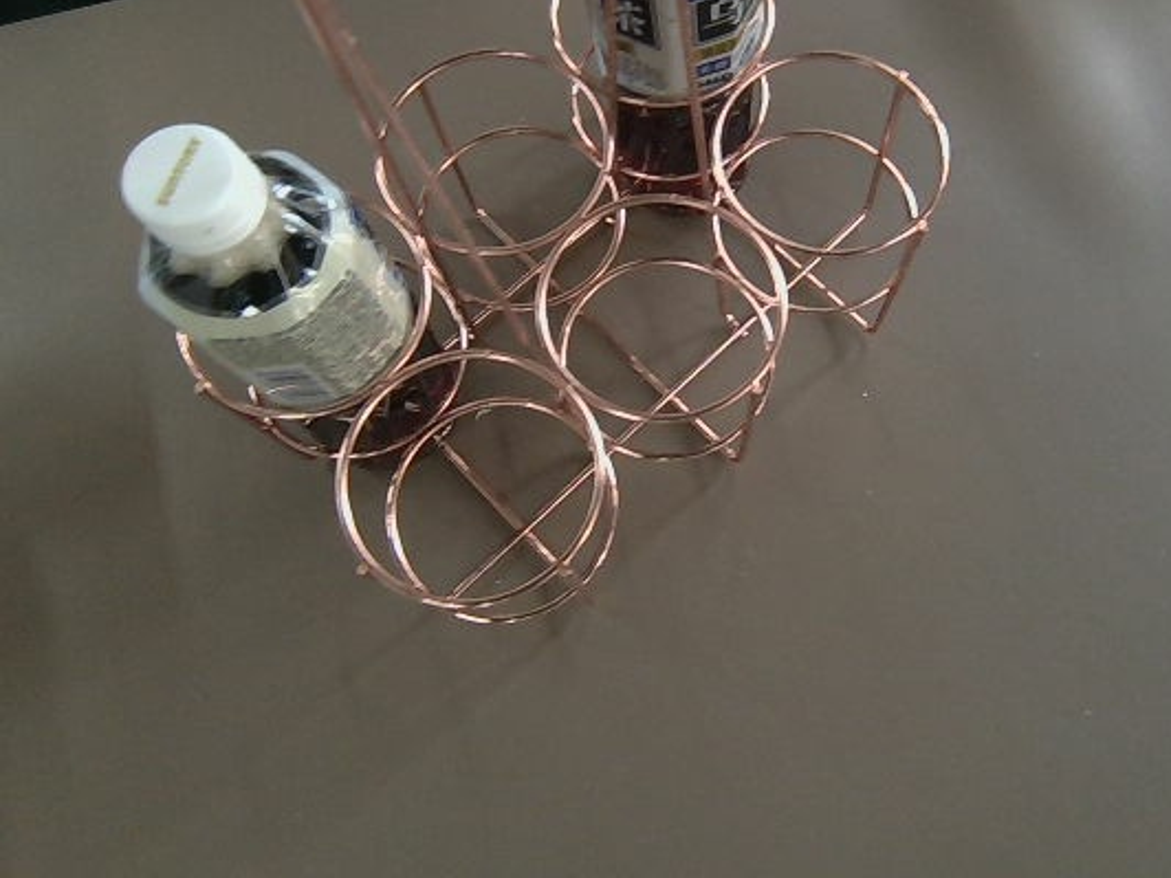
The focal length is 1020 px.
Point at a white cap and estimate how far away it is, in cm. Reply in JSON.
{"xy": [199, 194], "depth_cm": 26.0}
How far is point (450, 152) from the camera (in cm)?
49.8
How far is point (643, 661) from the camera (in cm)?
42.4
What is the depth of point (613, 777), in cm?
40.9
